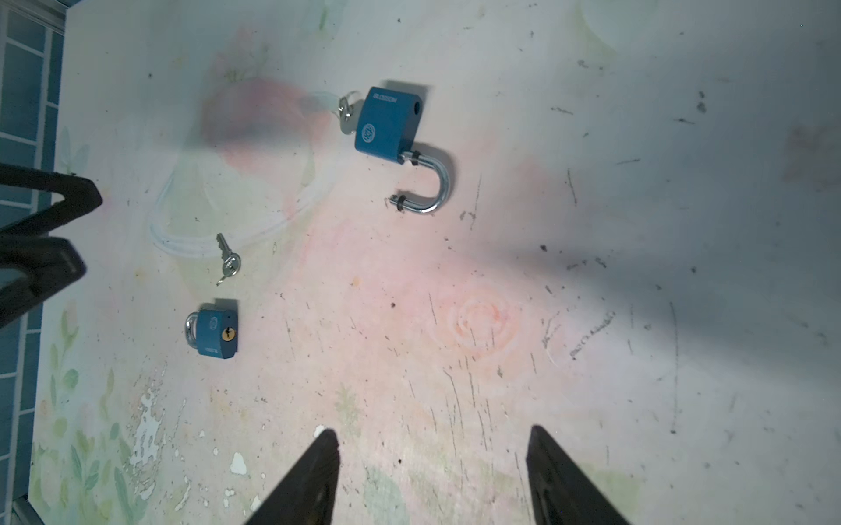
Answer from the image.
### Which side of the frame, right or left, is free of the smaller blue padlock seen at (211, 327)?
Right

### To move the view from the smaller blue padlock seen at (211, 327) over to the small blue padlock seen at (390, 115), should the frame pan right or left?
Right

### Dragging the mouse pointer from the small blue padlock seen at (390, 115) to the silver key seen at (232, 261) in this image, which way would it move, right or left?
Left

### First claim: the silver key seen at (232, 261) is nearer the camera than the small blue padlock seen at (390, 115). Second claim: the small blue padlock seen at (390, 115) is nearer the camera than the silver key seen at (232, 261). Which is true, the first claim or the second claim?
The second claim

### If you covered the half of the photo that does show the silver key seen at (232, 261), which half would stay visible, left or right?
Right

